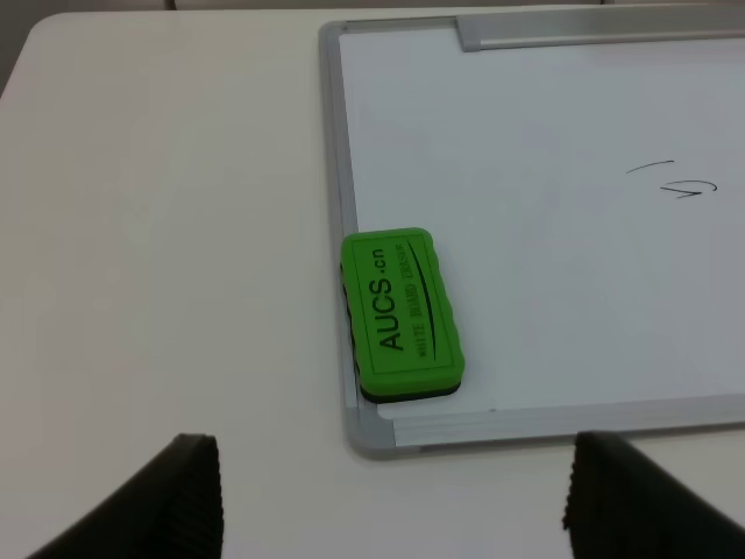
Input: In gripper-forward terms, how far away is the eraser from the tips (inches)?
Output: 10.1 in
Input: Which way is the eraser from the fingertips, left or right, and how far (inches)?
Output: right: 0.4 in
